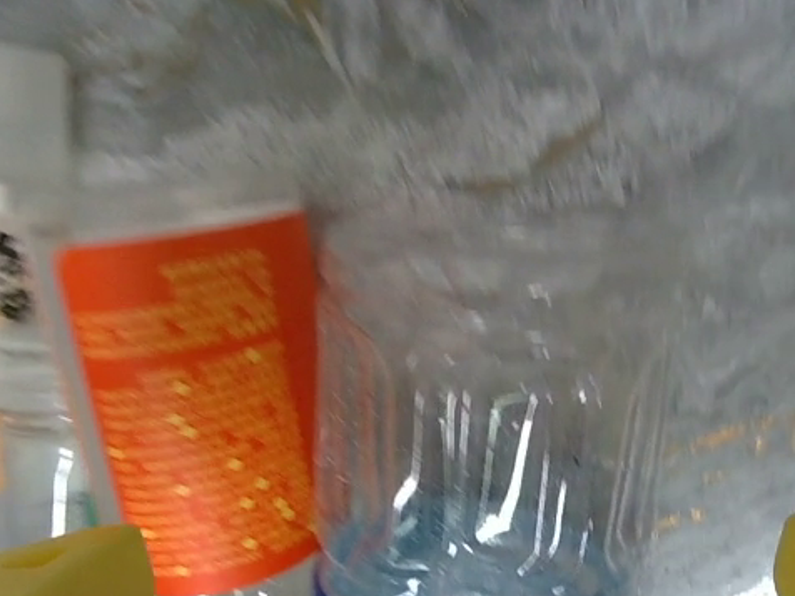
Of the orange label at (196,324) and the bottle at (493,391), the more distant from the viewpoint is the bottle.
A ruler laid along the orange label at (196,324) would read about 3 in.
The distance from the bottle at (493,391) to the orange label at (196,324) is 3 in.
